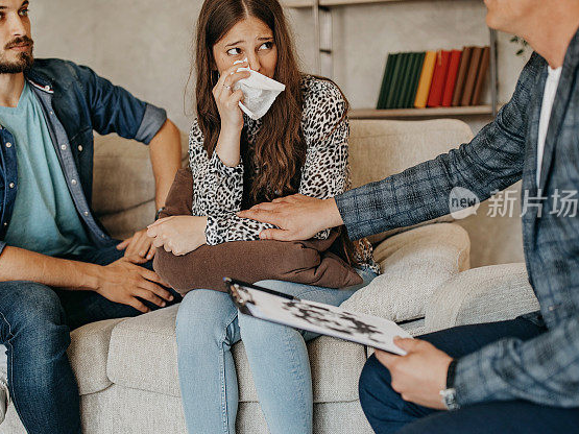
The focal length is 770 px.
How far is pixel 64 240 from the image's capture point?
2191mm

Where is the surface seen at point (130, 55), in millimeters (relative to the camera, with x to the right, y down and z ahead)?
(-758, -770, 3624)

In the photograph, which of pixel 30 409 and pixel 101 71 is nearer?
pixel 30 409

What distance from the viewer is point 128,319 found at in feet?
6.34

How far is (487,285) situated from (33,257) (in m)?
1.13

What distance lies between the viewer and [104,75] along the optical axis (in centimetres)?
369

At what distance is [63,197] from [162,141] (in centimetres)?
37

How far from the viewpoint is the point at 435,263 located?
189cm

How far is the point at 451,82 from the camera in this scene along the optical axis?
3119 millimetres

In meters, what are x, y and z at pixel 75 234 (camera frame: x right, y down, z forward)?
(-0.63, 0.05, 2.25)

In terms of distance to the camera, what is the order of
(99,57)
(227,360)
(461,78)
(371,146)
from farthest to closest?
(99,57)
(461,78)
(371,146)
(227,360)

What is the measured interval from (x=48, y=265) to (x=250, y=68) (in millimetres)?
732

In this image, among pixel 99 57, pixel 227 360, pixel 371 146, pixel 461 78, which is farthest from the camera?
pixel 99 57

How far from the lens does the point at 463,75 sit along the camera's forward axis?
311 centimetres

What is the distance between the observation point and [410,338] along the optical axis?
1211 millimetres

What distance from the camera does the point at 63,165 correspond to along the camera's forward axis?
2193 millimetres

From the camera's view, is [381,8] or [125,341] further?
[381,8]

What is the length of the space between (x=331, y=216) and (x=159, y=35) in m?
2.22

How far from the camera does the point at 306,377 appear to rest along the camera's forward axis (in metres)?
1.64

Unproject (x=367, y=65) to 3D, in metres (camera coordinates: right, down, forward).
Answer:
(0.35, -0.67, 3.39)

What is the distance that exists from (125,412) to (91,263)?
450mm

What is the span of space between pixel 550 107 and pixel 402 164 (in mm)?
1146

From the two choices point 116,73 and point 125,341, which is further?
point 116,73
